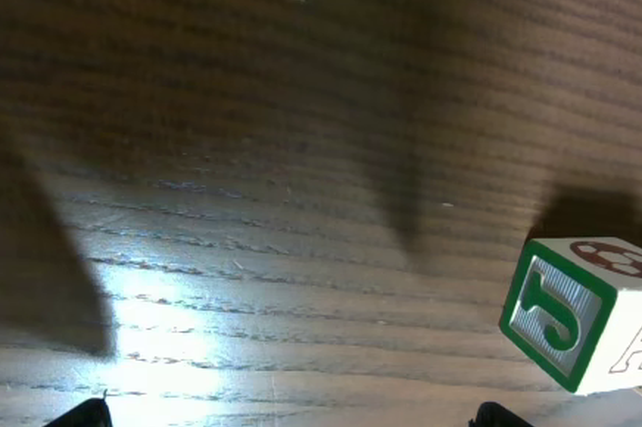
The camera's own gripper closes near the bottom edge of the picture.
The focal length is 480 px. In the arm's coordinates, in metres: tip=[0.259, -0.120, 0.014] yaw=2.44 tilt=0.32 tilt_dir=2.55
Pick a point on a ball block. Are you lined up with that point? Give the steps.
Ball block: pixel (588, 305)
Where the gripper would land: (256, 351)
Gap right in the picture ≈ 0.062 m
Gap up in the picture ≈ 0.021 m
Picture right, in the arm's axes = (cos(yaw), sin(yaw)) = (cos(2.44), sin(2.44)) = (-0.764, 0.645)
Picture up, in the arm's axes = (-sin(yaw), cos(yaw)) = (-0.645, -0.764)
Move = gap right · picture right + gap up · picture up = 0.062 · (-0.764, 0.645) + 0.021 · (-0.645, -0.764) = (-0.061, 0.024) m
Target = tip + move = (0.259, -0.120) + (-0.061, 0.024) = (0.198, -0.096) m
Distance to move = √((-0.061)² + 0.024²) = 0.066 m
Lined up (within 0.02 m)? 0.066 ≥ 0.02, so no
